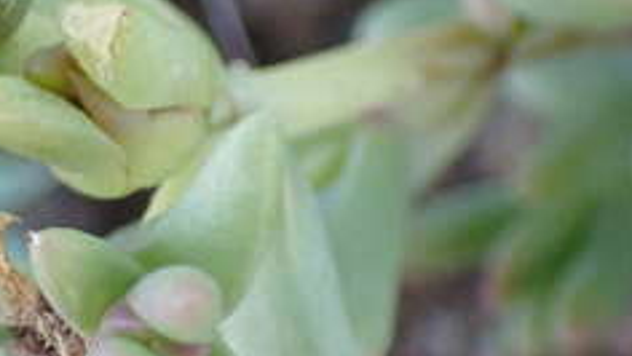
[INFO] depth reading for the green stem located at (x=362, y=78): 0.14m
